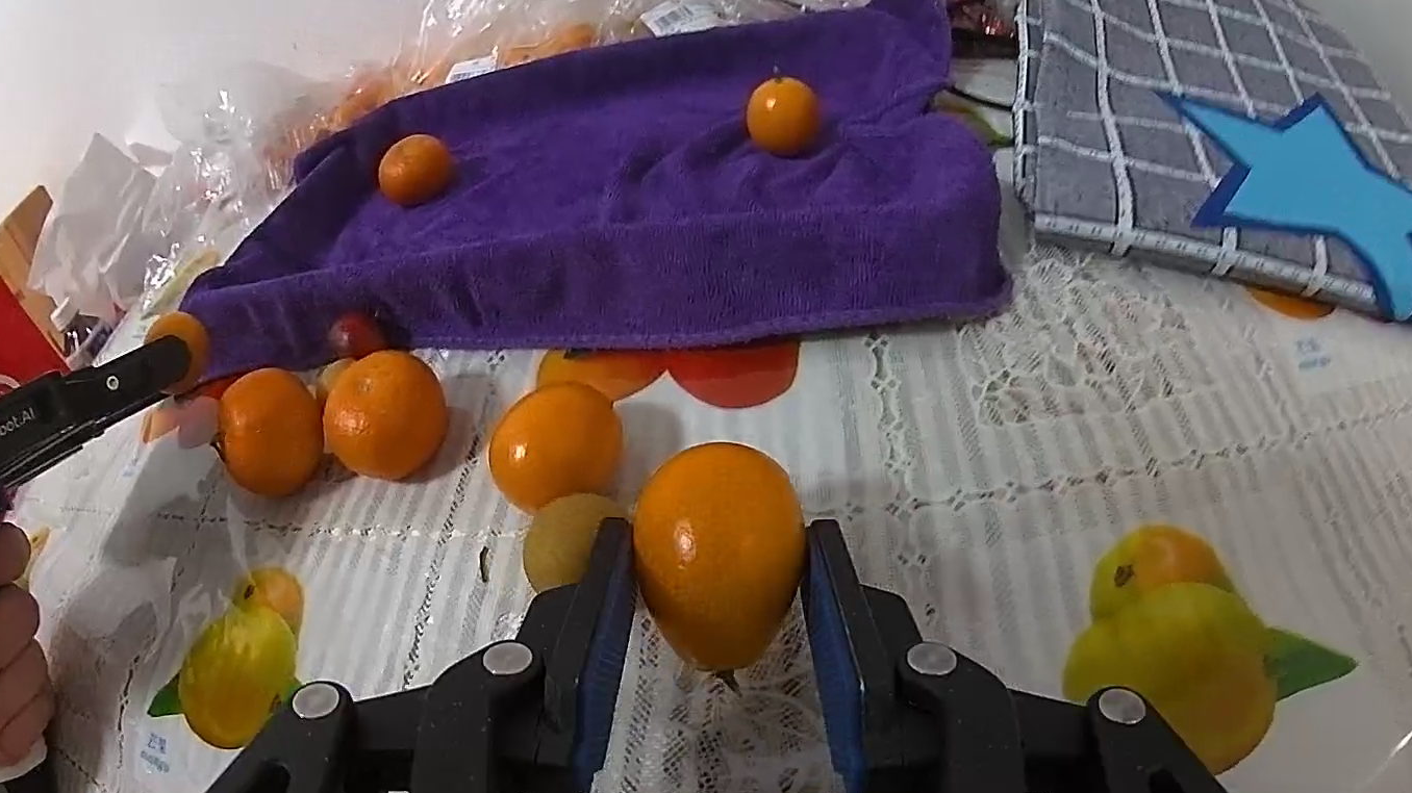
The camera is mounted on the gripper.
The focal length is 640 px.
Operator: Planning a pinch grasp on the oval orange fruit at (720, 519): how wide is it? I need it in m.
Robot: 0.028 metres
Operator: length the oval orange fruit at (720, 519) please
I need it in m.
Robot: 0.040 metres
Operator: Guess how far the fluffy purple towel at (859, 223) is from the lens. I need it in m.
Robot: 0.168 metres
Operator: Estimate the real-world distance between the fluffy purple towel at (859, 223) and the oval orange fruit at (720, 519). I need it in m.
Robot: 0.100 metres
